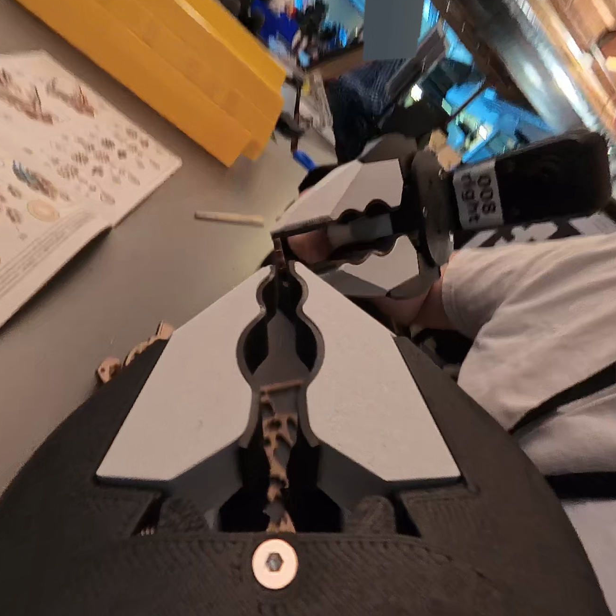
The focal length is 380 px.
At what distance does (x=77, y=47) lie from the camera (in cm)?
35.9

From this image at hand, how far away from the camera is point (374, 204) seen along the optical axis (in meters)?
0.20

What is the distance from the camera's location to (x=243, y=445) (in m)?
0.07

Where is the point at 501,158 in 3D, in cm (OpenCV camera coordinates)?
(11.3, -8.8, 22.7)

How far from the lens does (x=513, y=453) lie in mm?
71

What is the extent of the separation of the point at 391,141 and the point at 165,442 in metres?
0.19

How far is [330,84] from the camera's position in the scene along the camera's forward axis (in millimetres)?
1788

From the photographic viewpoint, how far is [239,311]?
105mm

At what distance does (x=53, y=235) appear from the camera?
0.609 ft

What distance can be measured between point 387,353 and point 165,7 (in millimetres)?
405

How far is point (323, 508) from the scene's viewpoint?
0.22 meters

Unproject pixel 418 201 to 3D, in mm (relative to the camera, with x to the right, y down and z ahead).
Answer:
(64, -62, 224)

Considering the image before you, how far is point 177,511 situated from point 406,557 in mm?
34

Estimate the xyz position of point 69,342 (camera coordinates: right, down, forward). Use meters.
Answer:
(-0.114, 0.016, 0.174)

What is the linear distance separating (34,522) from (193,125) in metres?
0.43

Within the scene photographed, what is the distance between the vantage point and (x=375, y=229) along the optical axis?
0.771ft
